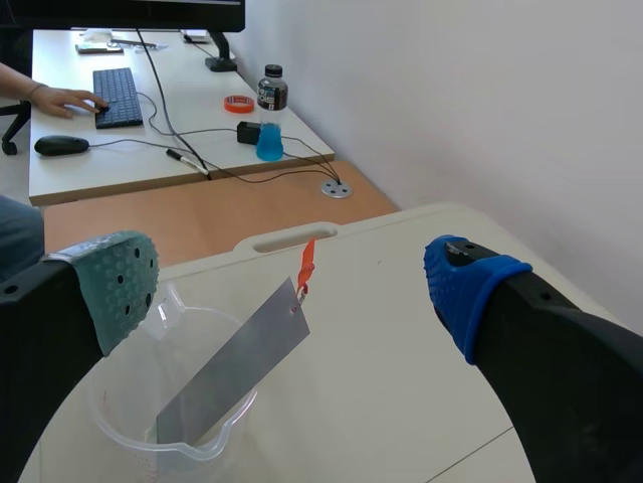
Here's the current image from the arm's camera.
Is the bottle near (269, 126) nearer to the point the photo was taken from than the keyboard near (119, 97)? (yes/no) Yes.
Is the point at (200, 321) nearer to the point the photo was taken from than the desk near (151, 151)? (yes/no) Yes.
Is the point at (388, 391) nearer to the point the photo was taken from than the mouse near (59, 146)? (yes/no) Yes.
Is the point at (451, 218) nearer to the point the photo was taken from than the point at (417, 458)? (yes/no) No.
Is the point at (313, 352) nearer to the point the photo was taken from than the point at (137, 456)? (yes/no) No.
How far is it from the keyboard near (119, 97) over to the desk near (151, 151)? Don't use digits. Thirty-one centimetres.
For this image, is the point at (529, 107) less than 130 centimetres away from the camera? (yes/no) Yes.
